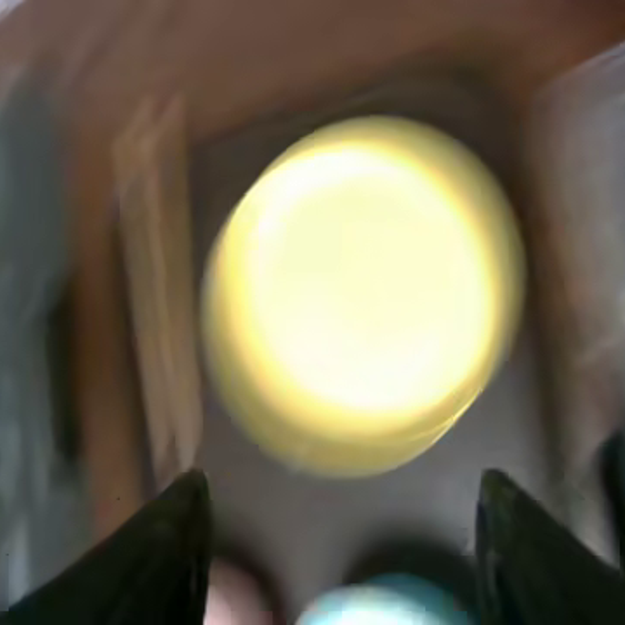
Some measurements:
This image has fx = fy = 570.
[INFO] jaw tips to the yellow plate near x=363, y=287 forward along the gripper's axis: 9.4 inches
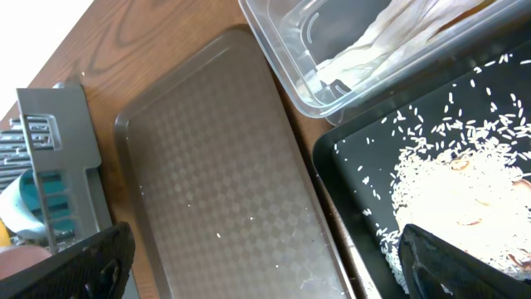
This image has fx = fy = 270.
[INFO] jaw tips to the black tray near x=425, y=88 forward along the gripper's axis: 6.5 inches
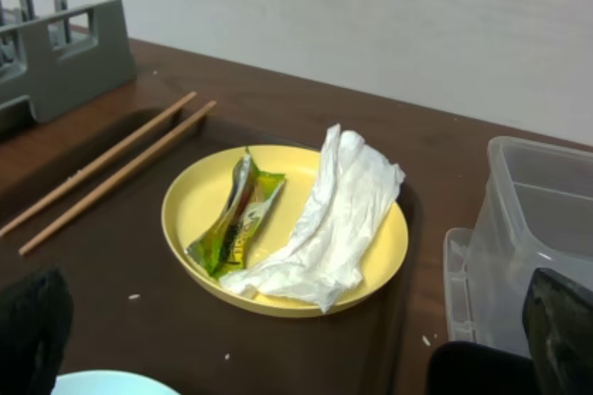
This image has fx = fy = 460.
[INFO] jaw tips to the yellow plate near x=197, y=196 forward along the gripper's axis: 9.9 inches
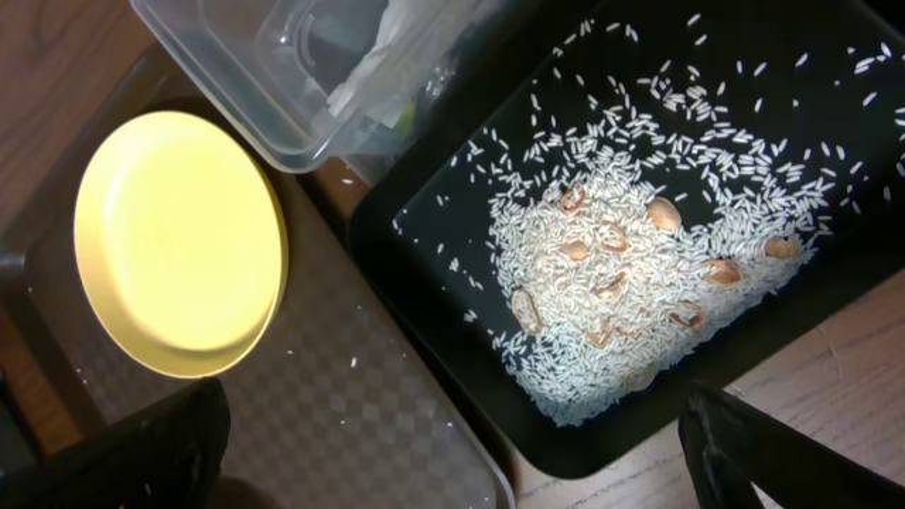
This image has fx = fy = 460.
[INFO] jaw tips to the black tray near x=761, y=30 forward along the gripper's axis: 6.7 inches
